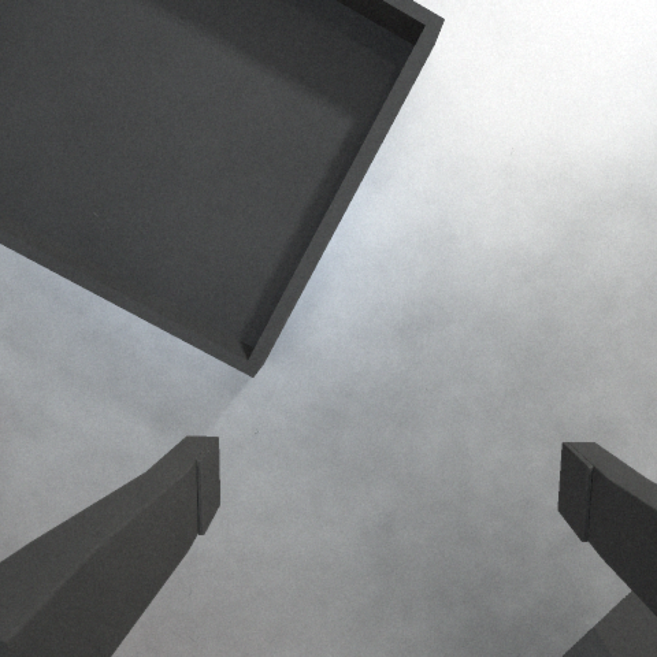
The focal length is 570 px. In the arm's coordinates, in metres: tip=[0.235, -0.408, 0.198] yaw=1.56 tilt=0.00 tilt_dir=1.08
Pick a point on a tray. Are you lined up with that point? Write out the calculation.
Tray: at (162, 143)
Going straight down, the gripper lands at: (374, 375)
Offset right in the picture ≈ -0.100 m
Offset up in the picture ≈ 0.111 m
Picture right, in the arm's axes = (cos(yaw), sin(yaw)) = (cos(1.56), sin(1.56)) = (0.011, 1.000)
Picture up, in the arm's axes = (-sin(yaw), cos(yaw)) = (-1.000, 0.011)
Move = offset right × picture right + offset up × picture up = -0.100 × (0.011, 1.000) + 0.111 × (-1.000, 0.011) = (-0.112, -0.099) m
New position = tip + move = (0.235, -0.408) + (-0.112, -0.099) = (0.123, -0.507) m
Length of the move = √((-0.112)² + (-0.099)²) = 0.149 m
Lined up (within 0.02 m)? 0.149 ≥ 0.02, so no
